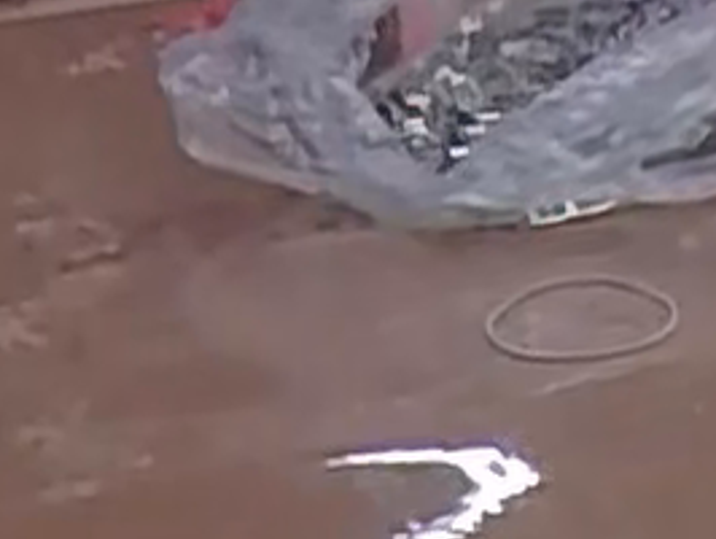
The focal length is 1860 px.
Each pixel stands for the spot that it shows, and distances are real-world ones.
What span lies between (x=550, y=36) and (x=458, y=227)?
20.7 cm

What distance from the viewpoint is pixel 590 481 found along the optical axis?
624 millimetres

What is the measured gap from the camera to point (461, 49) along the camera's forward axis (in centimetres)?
99.2

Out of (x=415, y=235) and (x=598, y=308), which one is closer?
(x=598, y=308)

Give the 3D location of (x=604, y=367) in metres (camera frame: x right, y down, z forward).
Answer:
(0.097, 0.039, 0.724)

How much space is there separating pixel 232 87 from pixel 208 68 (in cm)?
1.5

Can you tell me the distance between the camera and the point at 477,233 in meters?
0.83

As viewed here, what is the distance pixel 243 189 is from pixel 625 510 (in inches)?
12.51

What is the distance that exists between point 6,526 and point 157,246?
259 millimetres

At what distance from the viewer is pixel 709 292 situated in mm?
780

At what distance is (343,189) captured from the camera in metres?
0.85

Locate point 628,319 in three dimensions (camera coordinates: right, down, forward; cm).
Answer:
(10.8, 2.0, 73.6)

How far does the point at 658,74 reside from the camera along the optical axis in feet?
2.72

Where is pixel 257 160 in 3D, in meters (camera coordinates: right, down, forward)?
(-0.047, -0.052, 0.886)

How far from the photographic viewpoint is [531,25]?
0.98m

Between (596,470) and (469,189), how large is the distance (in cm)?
20.0

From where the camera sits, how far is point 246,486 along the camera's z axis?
640 millimetres

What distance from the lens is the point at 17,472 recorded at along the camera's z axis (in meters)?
0.66

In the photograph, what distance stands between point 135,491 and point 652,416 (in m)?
0.19
